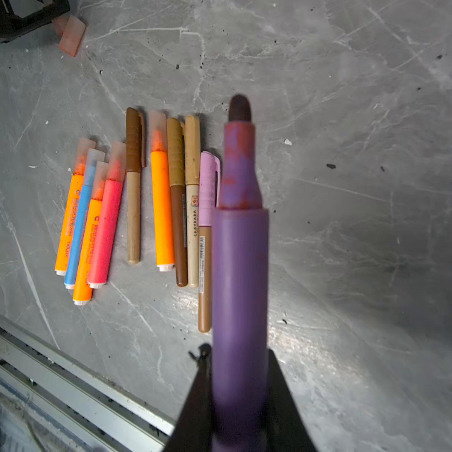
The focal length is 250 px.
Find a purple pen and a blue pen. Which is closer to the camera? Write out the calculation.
Purple pen: at (238, 355), depth ≈ 6.3 cm
Blue pen: at (96, 156), depth ≈ 25.5 cm
Compare the depths: 6.3 < 25.5
Closer: purple pen
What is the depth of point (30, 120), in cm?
30.8
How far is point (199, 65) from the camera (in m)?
0.227
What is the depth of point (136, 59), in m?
0.254
